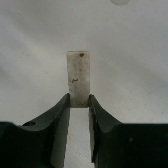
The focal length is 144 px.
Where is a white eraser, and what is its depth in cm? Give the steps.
Pixel: (78, 78)
Endpoints: (77, 51), (77, 107)
Apparent span = 107 - 51 = 56 px
Physical span ~ 5.5 cm
Distance from the camera = focal length * physical span / apparent span = 144 * 5.5 / 56 = 14.1 cm
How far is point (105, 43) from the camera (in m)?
0.300
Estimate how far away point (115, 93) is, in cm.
27.0
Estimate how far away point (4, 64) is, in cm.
32.4
